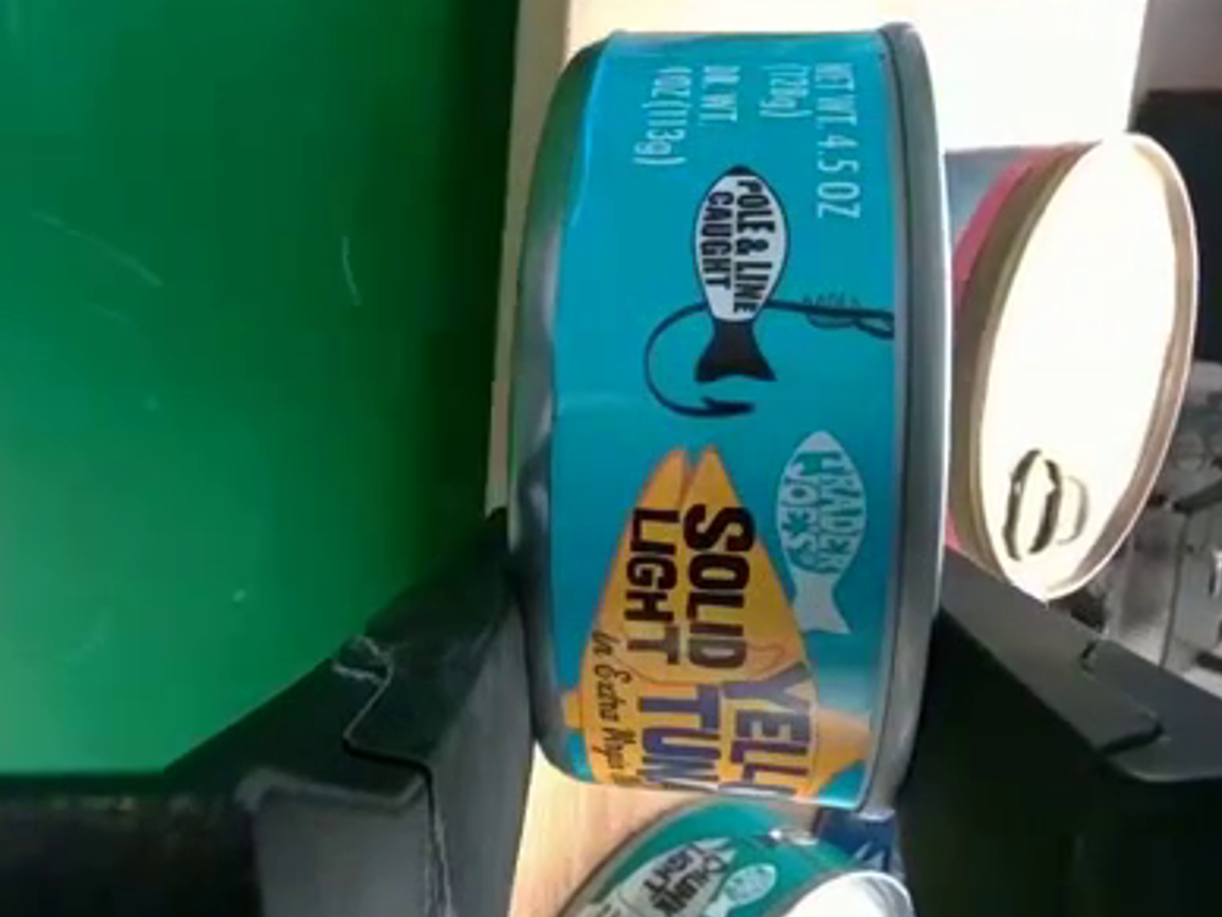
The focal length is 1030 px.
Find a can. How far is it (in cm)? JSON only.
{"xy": [732, 379], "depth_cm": 8.2}
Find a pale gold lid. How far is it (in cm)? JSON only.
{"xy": [1075, 313], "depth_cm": 18.1}
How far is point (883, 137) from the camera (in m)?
0.085
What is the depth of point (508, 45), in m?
0.194
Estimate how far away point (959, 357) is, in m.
0.166
